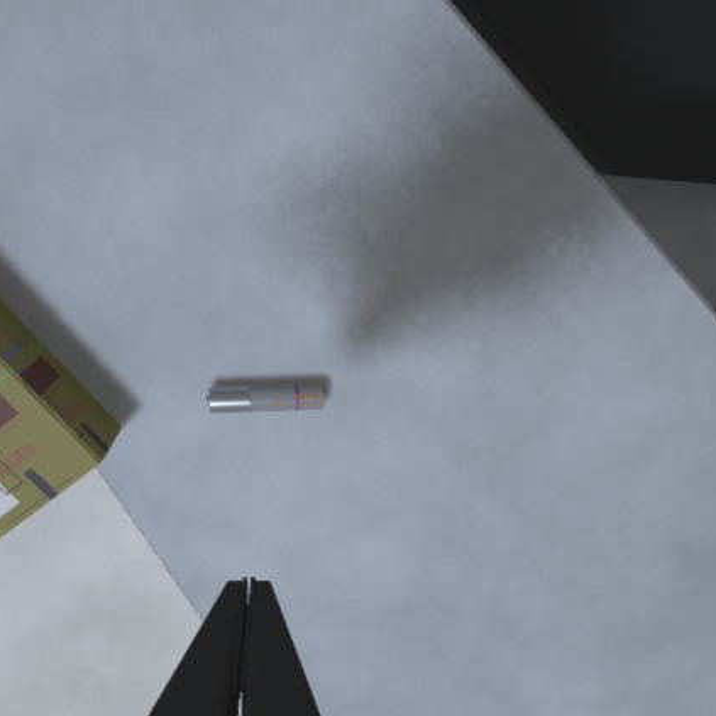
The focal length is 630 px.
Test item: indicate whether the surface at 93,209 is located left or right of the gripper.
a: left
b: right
a

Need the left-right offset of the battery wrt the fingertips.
Right 1 mm

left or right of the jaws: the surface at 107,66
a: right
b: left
b

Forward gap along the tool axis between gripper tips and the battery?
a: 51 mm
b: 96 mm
b

